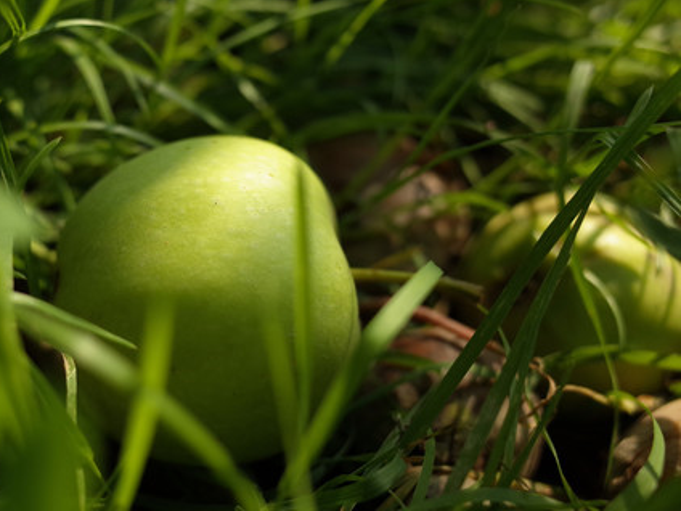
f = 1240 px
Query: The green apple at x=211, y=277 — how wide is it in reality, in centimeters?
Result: 7.4 cm.
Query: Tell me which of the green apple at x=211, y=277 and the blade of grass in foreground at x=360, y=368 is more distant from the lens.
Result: The green apple.
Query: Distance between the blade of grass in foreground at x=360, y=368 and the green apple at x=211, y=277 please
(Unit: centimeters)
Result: 7.1 cm.
